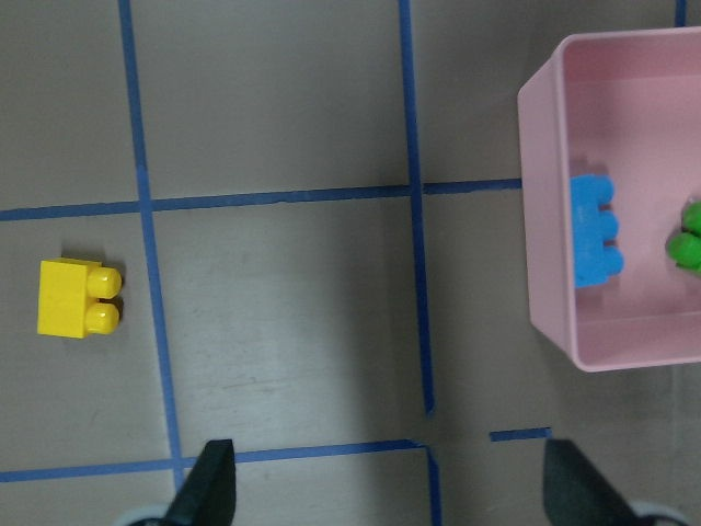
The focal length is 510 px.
Is the blue block at x=595, y=225 on the left or right of the gripper as seen in the photo?
right
Shift needed to aim at the yellow block at x=73, y=285, excluding any forward motion (inches)? Digits only. Positive means right and up.
(-9.8, 0.4)
What is the projected distance from the fingertips to the yellow block at x=73, y=285 along the approach direction (inches)? Digits only.
10.4
What's the approach distance from the fingertips to the blue block at x=595, y=225 (inches)? Digits only.
11.0
